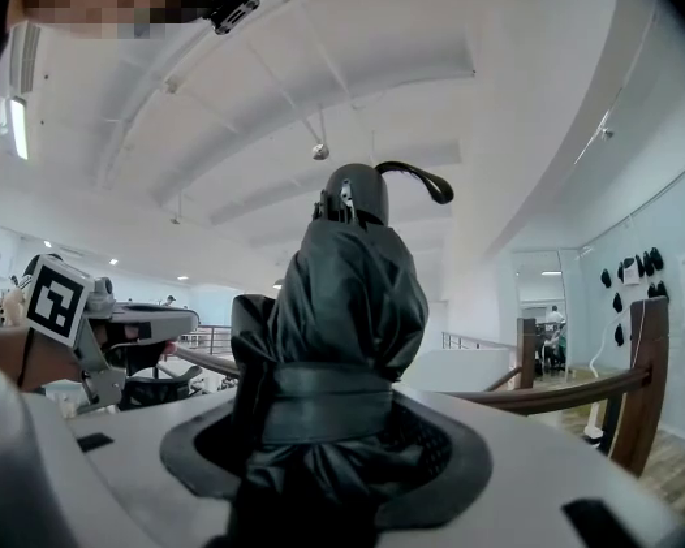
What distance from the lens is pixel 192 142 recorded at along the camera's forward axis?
2.030 metres

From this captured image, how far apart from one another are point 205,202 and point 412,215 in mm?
4444

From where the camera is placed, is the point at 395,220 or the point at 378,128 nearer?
the point at 378,128

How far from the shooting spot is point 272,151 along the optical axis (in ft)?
8.420

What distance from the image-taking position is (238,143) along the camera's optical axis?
2.240 m

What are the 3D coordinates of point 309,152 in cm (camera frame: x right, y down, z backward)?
(-47.6, -183.6, -269.8)

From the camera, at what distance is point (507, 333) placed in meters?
2.270

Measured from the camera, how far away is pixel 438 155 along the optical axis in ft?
8.770

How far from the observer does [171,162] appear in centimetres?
222.7

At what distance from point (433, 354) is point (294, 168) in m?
3.274

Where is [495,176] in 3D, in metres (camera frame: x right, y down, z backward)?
(1.561, -0.995, -1.641)

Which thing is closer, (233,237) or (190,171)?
(190,171)

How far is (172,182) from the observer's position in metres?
2.658

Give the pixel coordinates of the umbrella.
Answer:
(339, 296)

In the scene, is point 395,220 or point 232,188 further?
point 395,220

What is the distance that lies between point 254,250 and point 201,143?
11.772 ft

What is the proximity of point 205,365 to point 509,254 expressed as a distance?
3.777 metres

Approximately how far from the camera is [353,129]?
2.303 m
